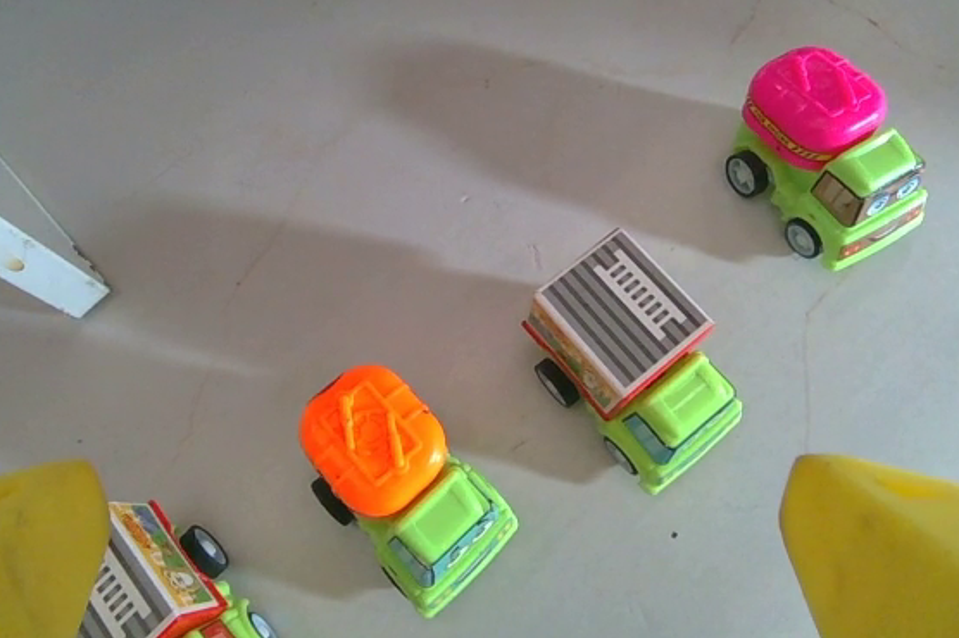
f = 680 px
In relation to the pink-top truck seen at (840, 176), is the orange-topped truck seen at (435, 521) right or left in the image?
left
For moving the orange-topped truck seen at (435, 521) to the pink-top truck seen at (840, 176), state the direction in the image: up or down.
up
